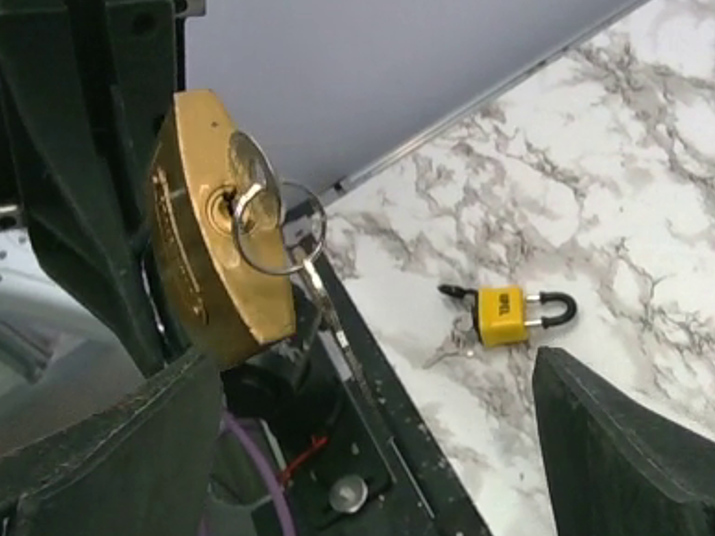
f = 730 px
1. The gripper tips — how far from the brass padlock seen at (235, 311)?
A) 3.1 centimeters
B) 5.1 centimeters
A
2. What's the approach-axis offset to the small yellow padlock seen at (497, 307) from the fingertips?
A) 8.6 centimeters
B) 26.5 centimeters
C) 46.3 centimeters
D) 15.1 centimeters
B
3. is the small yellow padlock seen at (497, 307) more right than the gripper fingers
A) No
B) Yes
B
